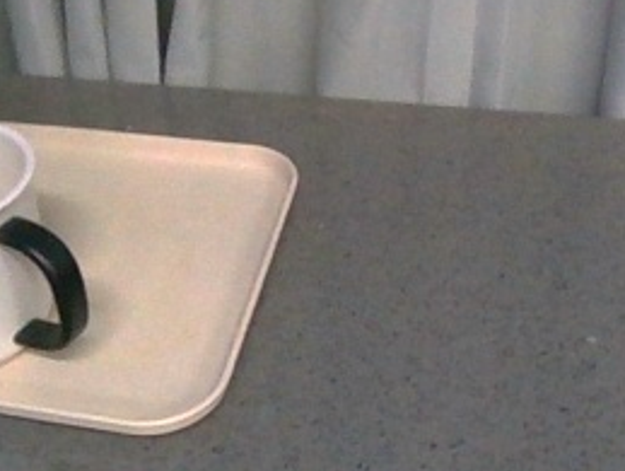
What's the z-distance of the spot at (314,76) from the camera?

674 mm

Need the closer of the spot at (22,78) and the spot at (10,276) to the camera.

The spot at (10,276)

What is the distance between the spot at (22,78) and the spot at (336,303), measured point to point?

346 mm

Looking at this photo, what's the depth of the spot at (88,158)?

605 mm

